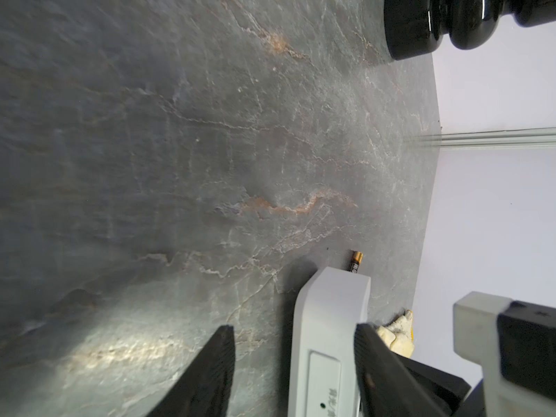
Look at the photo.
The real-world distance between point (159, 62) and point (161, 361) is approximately 0.13 m.
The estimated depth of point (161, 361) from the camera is 0.12 m.
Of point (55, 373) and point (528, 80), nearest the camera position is point (55, 373).
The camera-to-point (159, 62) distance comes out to 0.10 m.
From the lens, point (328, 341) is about 0.15 m away.
